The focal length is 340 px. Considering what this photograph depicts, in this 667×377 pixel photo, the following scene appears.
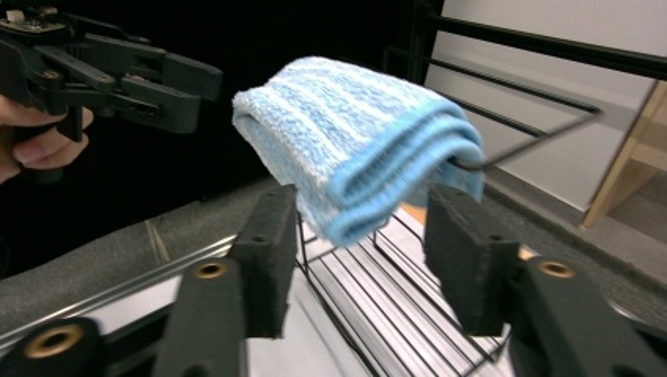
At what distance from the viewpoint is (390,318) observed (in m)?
0.384

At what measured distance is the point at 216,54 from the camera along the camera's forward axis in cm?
113.2

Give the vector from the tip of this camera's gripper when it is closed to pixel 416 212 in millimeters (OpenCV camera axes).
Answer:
(121, 28, 416)

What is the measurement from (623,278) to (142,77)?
1.468m

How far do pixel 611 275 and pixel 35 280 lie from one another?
2.044 meters

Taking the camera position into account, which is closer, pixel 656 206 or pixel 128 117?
pixel 128 117

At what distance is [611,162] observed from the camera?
1.155 meters

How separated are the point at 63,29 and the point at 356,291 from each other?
0.361m

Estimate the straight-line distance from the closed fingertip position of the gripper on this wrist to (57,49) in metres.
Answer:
0.217

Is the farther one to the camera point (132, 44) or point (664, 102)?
point (664, 102)

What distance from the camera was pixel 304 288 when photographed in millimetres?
421

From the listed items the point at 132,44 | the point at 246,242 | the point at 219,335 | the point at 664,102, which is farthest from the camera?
the point at 664,102

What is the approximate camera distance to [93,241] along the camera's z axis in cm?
130.6

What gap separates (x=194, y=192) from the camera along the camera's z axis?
142.2 cm

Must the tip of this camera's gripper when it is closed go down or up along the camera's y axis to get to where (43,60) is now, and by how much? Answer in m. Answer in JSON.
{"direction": "up", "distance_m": 0.080}

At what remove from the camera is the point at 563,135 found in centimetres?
124.0

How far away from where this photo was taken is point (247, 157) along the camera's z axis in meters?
1.462

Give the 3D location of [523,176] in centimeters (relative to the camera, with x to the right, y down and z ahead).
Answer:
(80.9, -5.4, 144.0)

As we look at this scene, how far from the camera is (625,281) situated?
1122 millimetres

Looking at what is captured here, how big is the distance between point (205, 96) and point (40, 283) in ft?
4.732

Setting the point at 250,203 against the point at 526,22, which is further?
the point at 250,203

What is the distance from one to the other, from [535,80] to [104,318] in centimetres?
144.5

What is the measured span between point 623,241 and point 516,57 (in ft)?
2.596

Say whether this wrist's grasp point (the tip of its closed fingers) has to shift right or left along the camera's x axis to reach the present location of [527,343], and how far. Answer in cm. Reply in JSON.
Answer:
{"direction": "right", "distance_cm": 3.0}

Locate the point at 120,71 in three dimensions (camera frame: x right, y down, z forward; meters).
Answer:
(-0.150, -0.083, 0.239)

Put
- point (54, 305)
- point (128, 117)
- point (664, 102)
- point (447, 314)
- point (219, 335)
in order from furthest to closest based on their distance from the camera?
point (54, 305) > point (664, 102) > point (447, 314) > point (128, 117) > point (219, 335)

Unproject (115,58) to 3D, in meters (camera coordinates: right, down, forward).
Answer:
(-0.150, -0.091, 0.235)
